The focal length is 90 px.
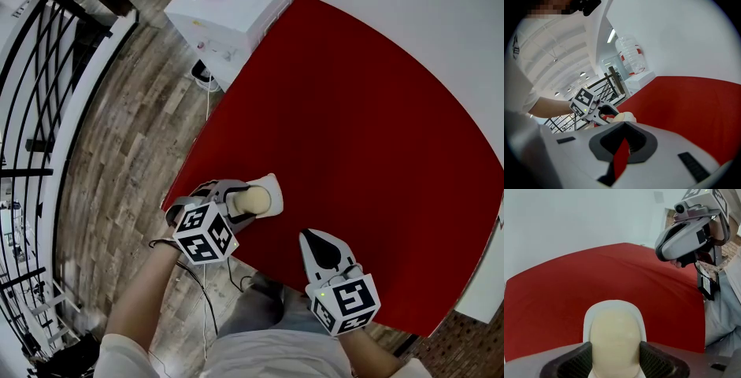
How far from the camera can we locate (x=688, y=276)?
409mm

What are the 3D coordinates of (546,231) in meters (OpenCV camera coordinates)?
(-0.419, -0.319, 0.380)

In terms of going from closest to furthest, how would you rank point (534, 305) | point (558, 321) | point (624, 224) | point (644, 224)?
1. point (558, 321)
2. point (534, 305)
3. point (624, 224)
4. point (644, 224)

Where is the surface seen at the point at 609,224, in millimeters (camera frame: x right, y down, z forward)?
(-102, -514, 714)

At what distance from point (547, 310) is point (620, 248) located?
0.659 meters

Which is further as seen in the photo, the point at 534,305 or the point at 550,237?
the point at 550,237

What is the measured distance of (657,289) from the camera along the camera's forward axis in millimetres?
288

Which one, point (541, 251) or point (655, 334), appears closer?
point (655, 334)

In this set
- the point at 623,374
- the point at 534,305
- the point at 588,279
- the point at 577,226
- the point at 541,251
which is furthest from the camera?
the point at 577,226

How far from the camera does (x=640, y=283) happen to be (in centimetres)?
30.7

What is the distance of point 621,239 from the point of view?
882mm

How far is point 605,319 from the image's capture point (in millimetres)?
84

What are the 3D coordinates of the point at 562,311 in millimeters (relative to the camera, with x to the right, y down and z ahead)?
(-145, 63, 177)

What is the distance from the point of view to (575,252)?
1.861ft

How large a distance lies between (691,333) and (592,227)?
2.641 feet

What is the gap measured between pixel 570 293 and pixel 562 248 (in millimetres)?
446

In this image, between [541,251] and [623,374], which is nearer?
[623,374]

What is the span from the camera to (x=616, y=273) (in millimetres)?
356

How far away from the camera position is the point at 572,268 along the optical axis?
0.372 metres

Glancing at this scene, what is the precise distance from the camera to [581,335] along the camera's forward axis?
0.138m

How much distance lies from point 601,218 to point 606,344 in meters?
0.822

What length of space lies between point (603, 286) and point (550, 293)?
17.4 cm

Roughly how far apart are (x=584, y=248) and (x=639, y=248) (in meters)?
0.455
